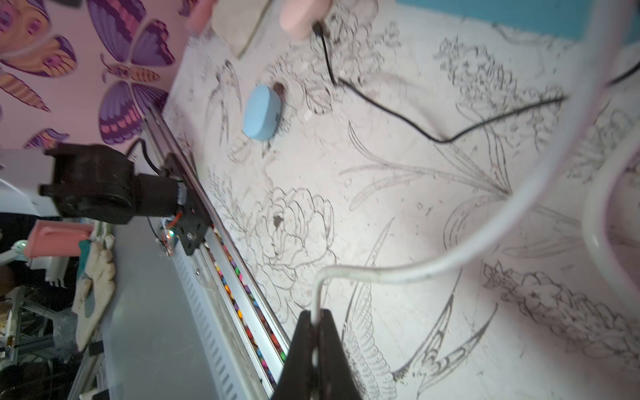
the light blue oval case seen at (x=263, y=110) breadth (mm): 43
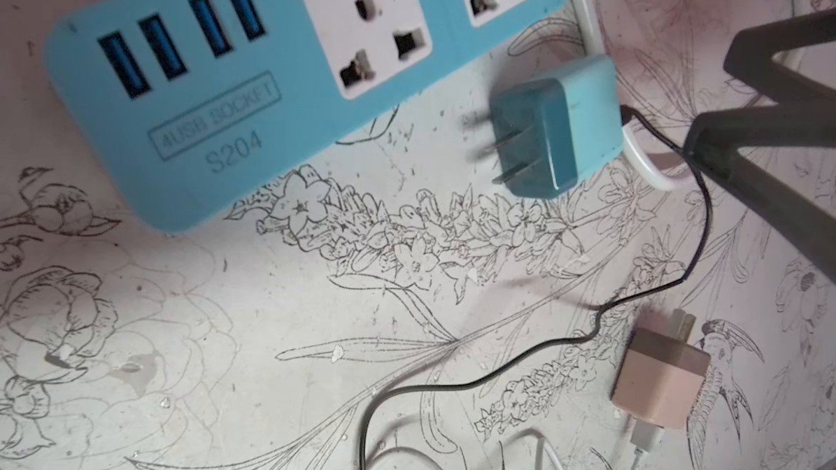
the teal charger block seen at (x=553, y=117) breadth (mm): 50
